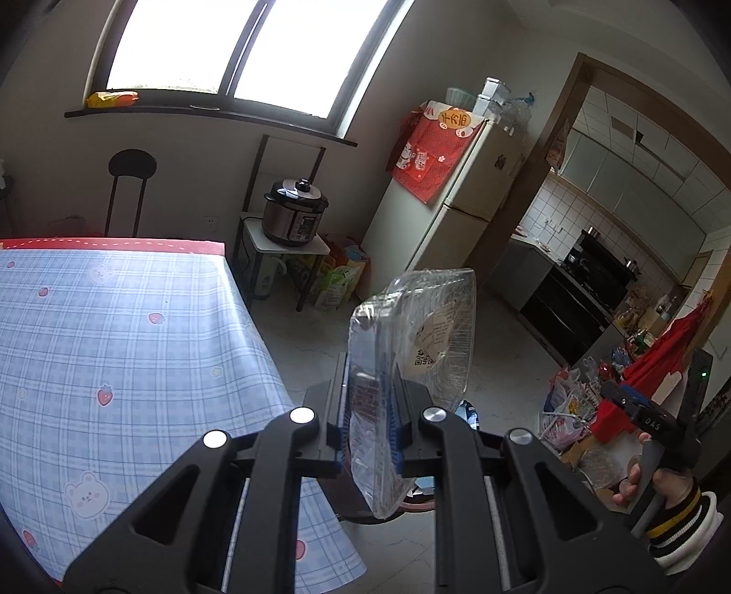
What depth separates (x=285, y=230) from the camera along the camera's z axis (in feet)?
3.891

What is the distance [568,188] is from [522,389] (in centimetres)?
253.1

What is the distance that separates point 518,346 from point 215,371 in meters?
2.694

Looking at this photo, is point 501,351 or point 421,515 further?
point 501,351

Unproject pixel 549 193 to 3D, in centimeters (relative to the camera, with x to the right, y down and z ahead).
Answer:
(233.5, -127.1, 286.7)

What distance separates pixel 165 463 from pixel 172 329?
0.682 ft

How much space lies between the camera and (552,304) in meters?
2.552

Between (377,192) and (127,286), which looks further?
(377,192)

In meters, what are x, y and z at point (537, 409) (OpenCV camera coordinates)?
(1.310, 0.891, 1.732)

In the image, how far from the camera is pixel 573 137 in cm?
221.9

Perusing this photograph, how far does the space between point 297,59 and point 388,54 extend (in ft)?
1.615

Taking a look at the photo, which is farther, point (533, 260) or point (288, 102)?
point (533, 260)

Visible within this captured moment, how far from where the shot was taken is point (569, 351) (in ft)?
7.886

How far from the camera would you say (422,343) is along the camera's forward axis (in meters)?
0.143

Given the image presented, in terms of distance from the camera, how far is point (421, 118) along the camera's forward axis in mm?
1373

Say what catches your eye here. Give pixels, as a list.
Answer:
- table [114,343]
- clear plastic food tray [411,357]

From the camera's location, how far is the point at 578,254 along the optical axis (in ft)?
8.357

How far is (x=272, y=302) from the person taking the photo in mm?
1553
